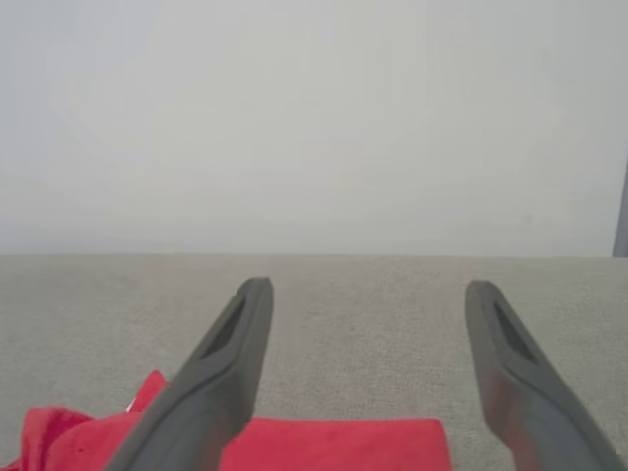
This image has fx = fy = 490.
How much farther the spot at pixel (x=462, y=204) is than the spot at pixel (x=621, y=90) from the camera: 10.8cm.
The spot at pixel (x=373, y=354) is at a depth of 33.4cm.
As for the spot at pixel (x=420, y=413) and the spot at pixel (x=322, y=203), the farther away is the spot at pixel (x=322, y=203).
